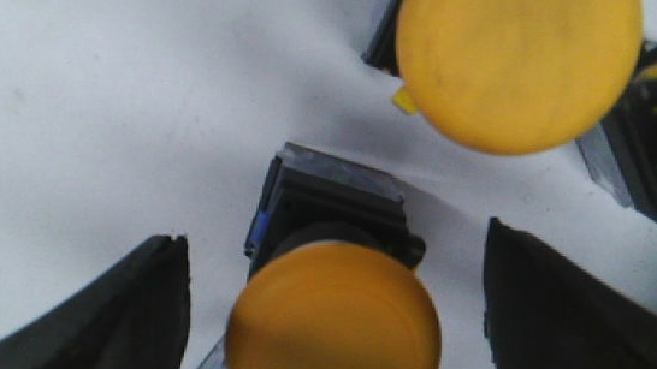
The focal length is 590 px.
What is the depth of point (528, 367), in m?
0.101
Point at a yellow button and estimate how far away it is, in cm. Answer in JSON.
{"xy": [520, 31], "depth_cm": 9.2}
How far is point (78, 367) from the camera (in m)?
0.075
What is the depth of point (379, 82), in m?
0.168
